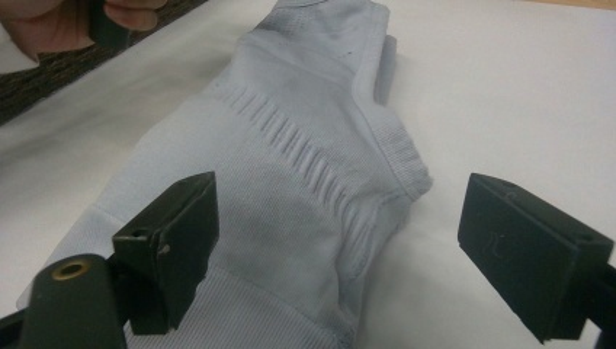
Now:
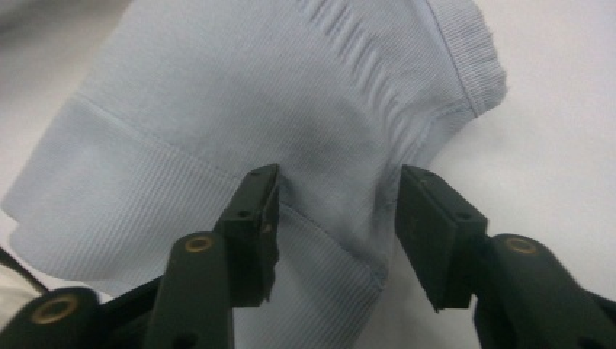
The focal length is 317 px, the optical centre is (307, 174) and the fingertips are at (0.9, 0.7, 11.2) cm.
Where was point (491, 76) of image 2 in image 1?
[417, 170]
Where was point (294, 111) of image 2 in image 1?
[261, 209]
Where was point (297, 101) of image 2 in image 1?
[263, 201]
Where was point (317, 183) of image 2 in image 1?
[286, 266]
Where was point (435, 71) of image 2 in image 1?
[372, 169]
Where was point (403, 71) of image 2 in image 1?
[346, 172]
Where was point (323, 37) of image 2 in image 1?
[280, 154]
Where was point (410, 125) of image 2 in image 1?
[360, 211]
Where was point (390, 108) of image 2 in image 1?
[340, 200]
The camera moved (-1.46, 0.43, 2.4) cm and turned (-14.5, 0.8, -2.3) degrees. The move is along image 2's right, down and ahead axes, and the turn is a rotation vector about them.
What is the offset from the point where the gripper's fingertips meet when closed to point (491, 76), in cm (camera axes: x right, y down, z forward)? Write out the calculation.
Same point in image 1: (417, 170)
Lens distortion: small
With the camera's turn undone = (417, 170) rotated by (14.5, -0.8, 2.3) degrees = (417, 93)
Disparity in x = 417 - 491 = -74 px
Pixels from centre = 417 - 307 = 110 px
Depth = (focal length * move right - pixels from centre * move ahead) / disparity = (317 * (-1.46) - 110 * 2.4) / (-74) = (-462.82 - 264) / (-74) = -726.82 / (-74) = 9.8 cm
Right of the camera = (x - centre x) * depth / focal length = (491 - 307) * 9.8 / 317 = 5.7 cm
Down from the camera = (y - centre y) * depth / focal length = (76 - 174) * 9.8 / 317 = -3.0 cm
Offset = (right, down, depth) - fingertips = (5.7, -3.0, 9.8) - (0.9, 0.7, 11.2) = (4.8, -3.7, -1.4) cm
If I closed now, would that point be between the fingertips? no
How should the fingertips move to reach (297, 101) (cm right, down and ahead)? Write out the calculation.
Same point in image 1: (263, 201)
Lens distortion: small
With the camera's turn undone = (263, 201) rotated by (14.5, -0.8, 2.3) degrees = (259, 118)
Disparity in x = 259 - 297 = -38 px
Pixels from centre = 259 - 307 = -48 px
Depth = (focal length * move right - pixels from centre * move ahead) / disparity = (317 * (-1.46) - (-48) * 2.4) / (-38) = (-462.82 - (-115.2)) / (-38) = -347.62 / (-38) = 9.1 cm
Right of the camera = (x - centre x) * depth / focal length = (297 - 307) * 9.1 / 317 = -0.3 cm
Down from the camera = (y - centre y) * depth / focal length = (101 - 174) * 9.1 / 317 = -2.1 cm
Offset = (right, down, depth) - fingertips = (-0.3, -2.1, 9.1) - (0.9, 0.7, 11.2) = (-1.2, -2.8, -2.1) cm
If I closed now, would that point be between the fingertips? no
